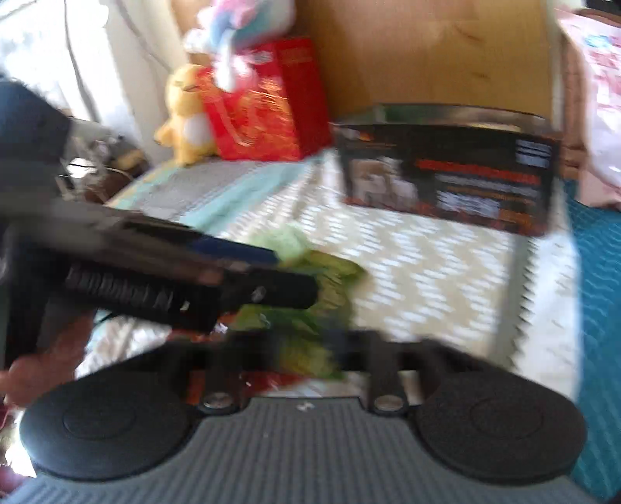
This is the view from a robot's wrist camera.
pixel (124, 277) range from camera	7 centimetres
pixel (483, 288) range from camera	16 centimetres
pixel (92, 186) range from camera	65 centimetres
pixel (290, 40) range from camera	36 centimetres
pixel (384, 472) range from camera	3 centimetres
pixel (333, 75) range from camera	42 centimetres
